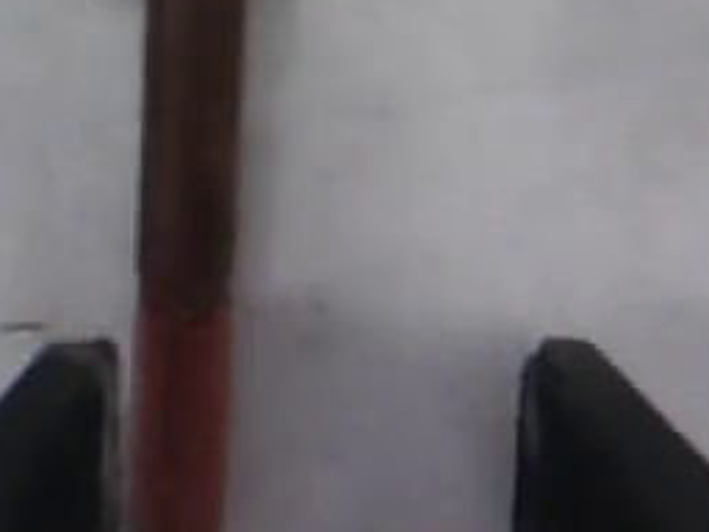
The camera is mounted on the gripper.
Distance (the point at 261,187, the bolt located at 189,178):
0.3 in.
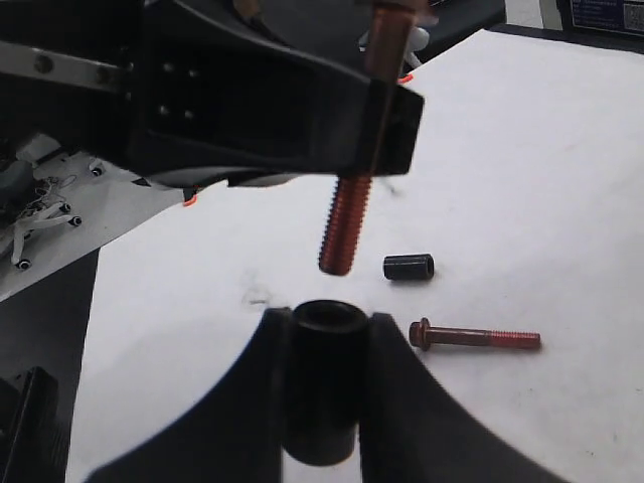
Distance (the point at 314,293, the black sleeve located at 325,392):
11.2 in.
